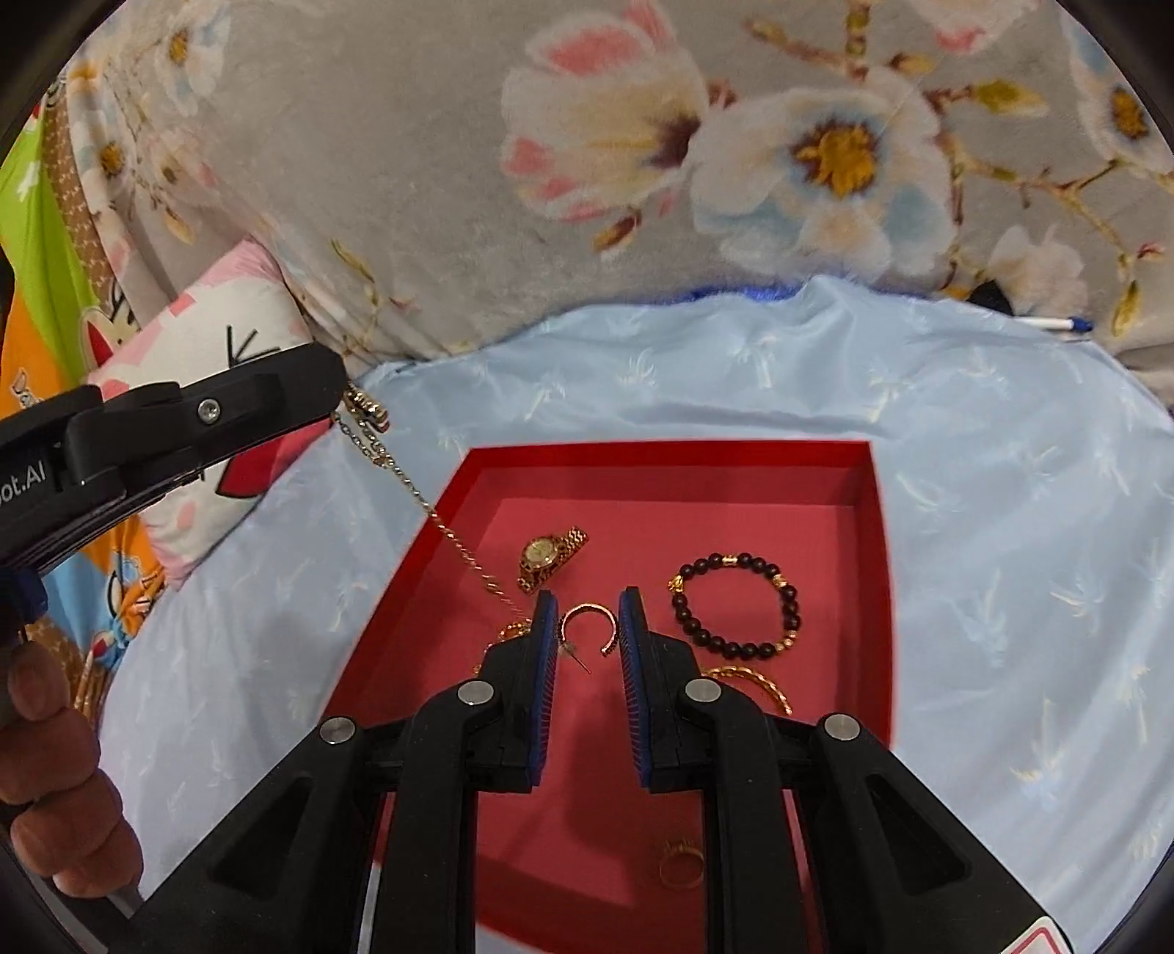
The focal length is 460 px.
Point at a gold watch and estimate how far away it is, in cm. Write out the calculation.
Position in the image: (544, 555)
Endpoints: (518, 579), (575, 526)
Apparent size = sqrt((575 - 518)^2 + (579 - 526)^2) = 78 px
Actual size: about 4.7 cm
Distance = focal length * actual size / apparent size = 460 * 4.7 / 78 = 27.7 cm
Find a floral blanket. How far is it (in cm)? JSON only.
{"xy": [450, 173], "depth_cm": 31.0}
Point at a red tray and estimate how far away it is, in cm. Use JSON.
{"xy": [569, 856], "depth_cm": 15.2}
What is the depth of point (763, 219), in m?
0.30
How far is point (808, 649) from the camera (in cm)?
18.5
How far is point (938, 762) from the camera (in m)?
0.13
